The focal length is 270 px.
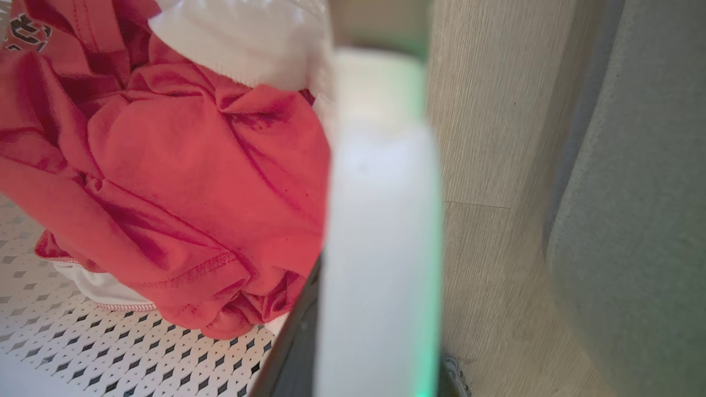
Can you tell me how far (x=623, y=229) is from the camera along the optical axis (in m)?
0.143

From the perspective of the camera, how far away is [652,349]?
0.119 metres

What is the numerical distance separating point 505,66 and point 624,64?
16.4 centimetres

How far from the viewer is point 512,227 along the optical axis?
0.345 m

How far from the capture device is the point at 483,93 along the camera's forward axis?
1.024 ft

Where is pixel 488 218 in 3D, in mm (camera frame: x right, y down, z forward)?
(174, 26, 347)

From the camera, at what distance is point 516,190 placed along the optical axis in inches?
13.09

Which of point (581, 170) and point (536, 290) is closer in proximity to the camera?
point (581, 170)

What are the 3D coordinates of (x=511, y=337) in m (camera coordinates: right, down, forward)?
(0.226, 0.199, 0.383)

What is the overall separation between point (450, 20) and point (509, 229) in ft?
0.851

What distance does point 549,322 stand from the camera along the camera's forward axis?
37.0cm

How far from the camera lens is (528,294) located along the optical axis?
364 mm

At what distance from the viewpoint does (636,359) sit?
0.127m

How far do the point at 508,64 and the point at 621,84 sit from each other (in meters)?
0.169

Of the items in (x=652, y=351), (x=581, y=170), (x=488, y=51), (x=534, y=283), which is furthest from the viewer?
(x=534, y=283)

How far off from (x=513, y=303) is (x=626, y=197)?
0.279 meters

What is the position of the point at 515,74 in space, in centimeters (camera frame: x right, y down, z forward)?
(18.3, -13.9, 30.1)

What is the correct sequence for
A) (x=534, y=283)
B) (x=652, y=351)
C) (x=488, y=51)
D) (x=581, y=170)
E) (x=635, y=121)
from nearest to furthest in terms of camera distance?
(x=652, y=351) < (x=635, y=121) < (x=581, y=170) < (x=488, y=51) < (x=534, y=283)

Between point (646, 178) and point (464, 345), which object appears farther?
point (464, 345)

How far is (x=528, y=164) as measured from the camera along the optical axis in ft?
1.060

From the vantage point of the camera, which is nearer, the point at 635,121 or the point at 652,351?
the point at 652,351

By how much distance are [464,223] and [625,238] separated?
8.39 inches

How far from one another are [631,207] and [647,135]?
3.8 cm
